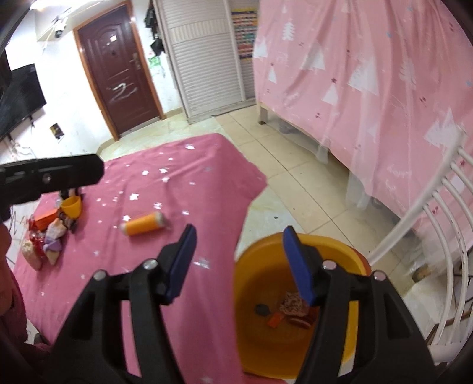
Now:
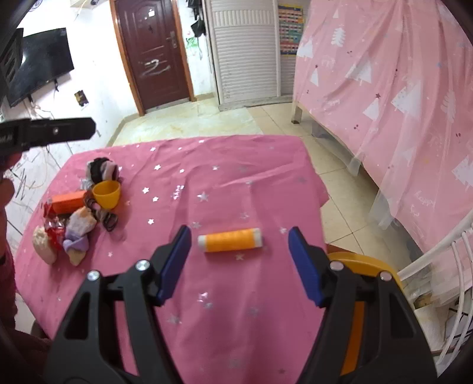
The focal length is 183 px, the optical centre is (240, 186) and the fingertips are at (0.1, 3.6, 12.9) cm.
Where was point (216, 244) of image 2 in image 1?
[132, 227]
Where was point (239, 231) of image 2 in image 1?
[145, 217]
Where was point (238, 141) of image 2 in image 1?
[166, 147]
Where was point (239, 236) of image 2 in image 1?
[145, 220]
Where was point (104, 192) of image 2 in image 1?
[69, 204]
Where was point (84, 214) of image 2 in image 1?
[57, 224]
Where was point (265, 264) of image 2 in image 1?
[166, 240]
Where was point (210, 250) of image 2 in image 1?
[130, 234]
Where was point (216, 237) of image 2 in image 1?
[131, 224]
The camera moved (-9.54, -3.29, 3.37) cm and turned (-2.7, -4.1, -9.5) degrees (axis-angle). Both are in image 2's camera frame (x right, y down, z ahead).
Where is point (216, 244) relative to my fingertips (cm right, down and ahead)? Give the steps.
Same point in image 1: (132, 227)
Lens distortion: too large to triangulate
Depth by eye ~ 15.6 cm
Right of the camera ~ -2.1 cm
Down from the camera ~ 5.2 cm
From the fingertips = (right, down, depth) - fingertips = (-2.1, 5.2, 15.6) - (0.1, 3.6, 12.9) = (-2.2, 1.6, 2.7) cm
Between the fingers? no
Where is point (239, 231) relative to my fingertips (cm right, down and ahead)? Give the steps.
Same point in image 1: (145, 217)
Lens distortion: too large to triangulate
Depth by eye ~ 16.3 cm
Right of the camera ~ 0.0 cm
Down from the camera ~ 4.2 cm
From the fingertips = (right, down, depth) - fingertips = (0.0, 4.2, 16.3) - (0.1, 3.6, 12.9) = (-0.1, 0.6, 3.4) cm
Between the fingers? no
